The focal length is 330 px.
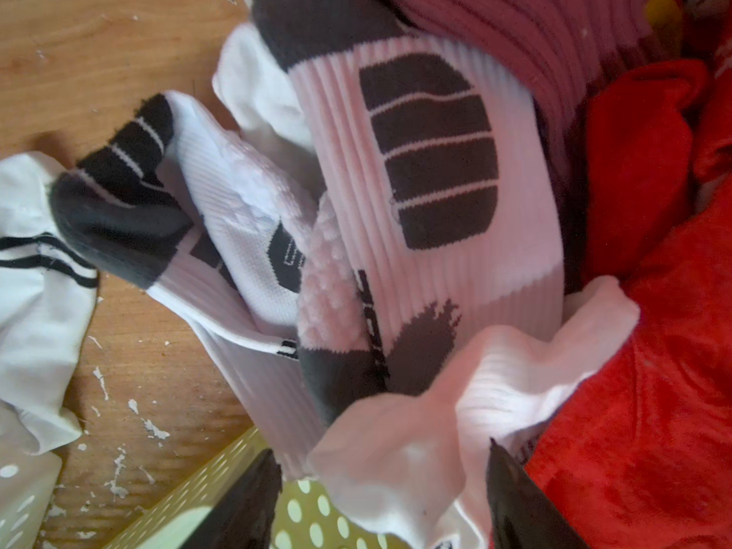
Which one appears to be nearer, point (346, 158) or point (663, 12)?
point (346, 158)

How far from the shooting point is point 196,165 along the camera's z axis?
0.514 feet

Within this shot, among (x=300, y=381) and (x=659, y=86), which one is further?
(x=300, y=381)

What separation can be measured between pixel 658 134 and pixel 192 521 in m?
0.202

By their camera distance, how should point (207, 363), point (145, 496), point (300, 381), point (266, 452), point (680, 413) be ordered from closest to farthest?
point (266, 452), point (680, 413), point (300, 381), point (207, 363), point (145, 496)

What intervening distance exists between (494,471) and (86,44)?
0.264 meters

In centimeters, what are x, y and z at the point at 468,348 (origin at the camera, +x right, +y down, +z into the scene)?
(3.2, 2.1, 10.0)

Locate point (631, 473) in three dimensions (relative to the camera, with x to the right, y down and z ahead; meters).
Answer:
(0.110, 0.076, 0.131)

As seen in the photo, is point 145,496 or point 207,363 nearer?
point 207,363

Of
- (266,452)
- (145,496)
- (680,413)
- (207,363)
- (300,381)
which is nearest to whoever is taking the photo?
(266,452)

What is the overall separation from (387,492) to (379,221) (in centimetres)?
7.2

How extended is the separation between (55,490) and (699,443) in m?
0.372

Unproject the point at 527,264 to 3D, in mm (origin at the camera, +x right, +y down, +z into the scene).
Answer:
(58, -3, 117)

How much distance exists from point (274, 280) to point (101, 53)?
14.9 cm

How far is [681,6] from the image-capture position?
0.132 m

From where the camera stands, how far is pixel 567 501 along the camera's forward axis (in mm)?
140

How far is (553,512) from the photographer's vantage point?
0.067 metres

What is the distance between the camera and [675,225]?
0.109 metres

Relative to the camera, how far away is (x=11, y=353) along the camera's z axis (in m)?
0.206

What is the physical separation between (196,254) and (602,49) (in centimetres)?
18.6

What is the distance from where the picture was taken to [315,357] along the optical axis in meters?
0.112

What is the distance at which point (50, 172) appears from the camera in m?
0.192

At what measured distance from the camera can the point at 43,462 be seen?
0.226m
